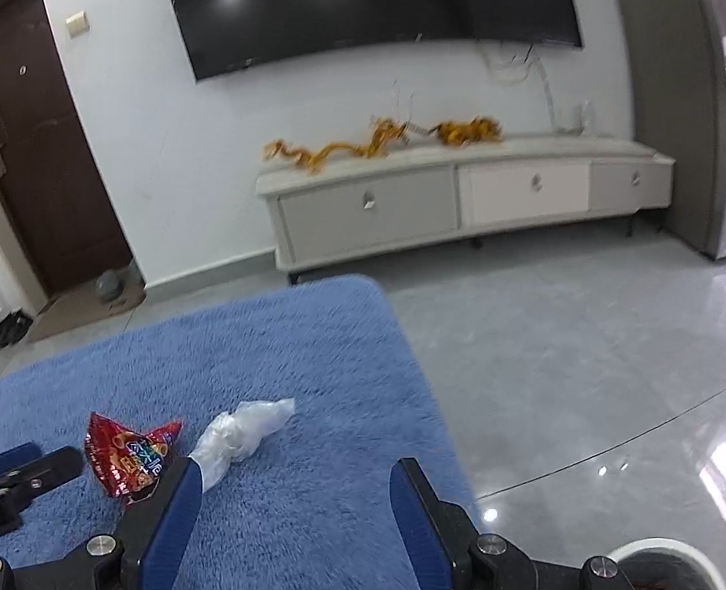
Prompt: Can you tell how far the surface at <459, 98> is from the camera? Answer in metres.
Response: 1.436 metres

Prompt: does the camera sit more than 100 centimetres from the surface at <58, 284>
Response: yes

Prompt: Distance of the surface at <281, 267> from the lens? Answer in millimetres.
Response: 1325 millimetres

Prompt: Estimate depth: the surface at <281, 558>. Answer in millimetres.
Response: 192 millimetres

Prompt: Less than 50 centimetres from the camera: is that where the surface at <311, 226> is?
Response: no

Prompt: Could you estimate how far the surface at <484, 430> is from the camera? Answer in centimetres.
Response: 81.3 centimetres

